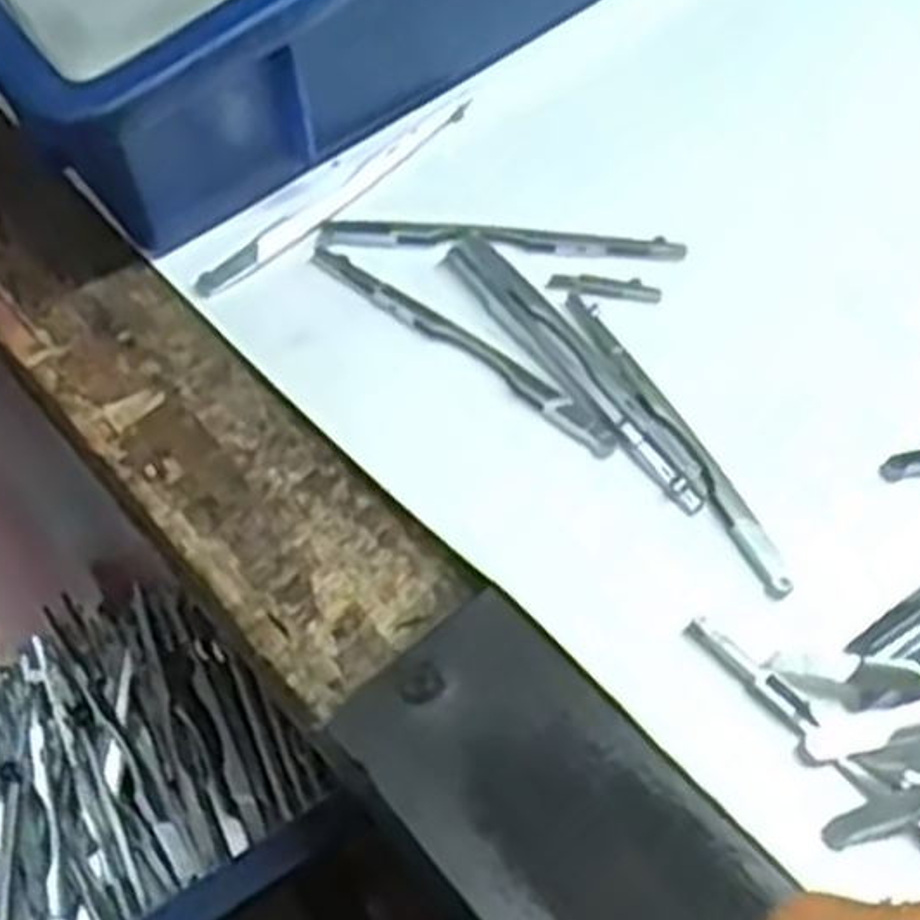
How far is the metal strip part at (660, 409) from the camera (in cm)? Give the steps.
Edge pixels: (574, 292), (788, 593)
Actual size ≈ 9.6 cm
Size in pixels = √((788 - 574)² + (593 - 292)²) = 369 px
Focal length ≈ 1380 px
Distance from the camera = focal length × actual size / size in pixels = 1380 × 9.6 / 369 = 35.9 cm
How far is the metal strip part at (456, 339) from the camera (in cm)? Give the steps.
Edge pixels: (317, 247), (616, 449)
Actual size ≈ 9.8 cm
Size in pixels = √((616 - 317)² + (449 - 247)²) = 361 px
Distance from the camera = focal length × actual size / size in pixels = 1380 × 9.8 / 361 = 37.5 cm
